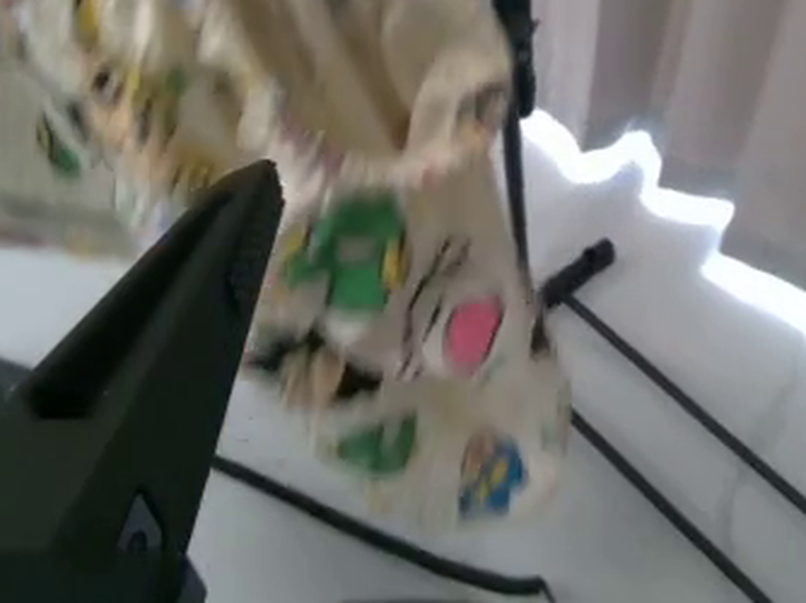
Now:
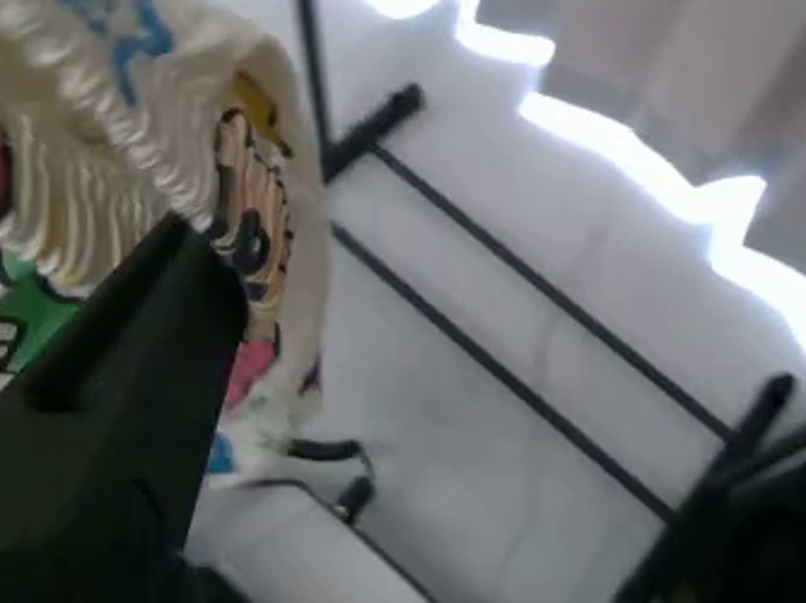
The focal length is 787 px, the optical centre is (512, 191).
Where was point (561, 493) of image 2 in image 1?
out of view
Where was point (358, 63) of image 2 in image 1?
[553, 223]
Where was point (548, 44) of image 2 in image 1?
[729, 207]
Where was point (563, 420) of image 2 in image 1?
[749, 583]
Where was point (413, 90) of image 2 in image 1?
[605, 245]
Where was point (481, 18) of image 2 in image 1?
[663, 182]
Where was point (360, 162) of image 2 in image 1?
[554, 312]
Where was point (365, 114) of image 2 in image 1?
[558, 268]
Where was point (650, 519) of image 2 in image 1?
out of view
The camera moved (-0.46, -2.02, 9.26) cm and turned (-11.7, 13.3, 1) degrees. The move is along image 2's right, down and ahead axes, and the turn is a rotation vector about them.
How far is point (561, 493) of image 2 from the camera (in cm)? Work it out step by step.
Same point in image 1: out of view, so can't triangulate
Estimated depth ≈ 101.1 cm
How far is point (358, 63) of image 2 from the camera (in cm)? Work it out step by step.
Same point in image 1: (553, 223)
Lens distortion: small
Without the rotation = (553, 223) rotated by (11.7, -13.3, -1) degrees = (367, 61)
Parallax in x = 367 − 358 = 9 px, too small to triangulate
Estimated depth ≈ 127.3 cm
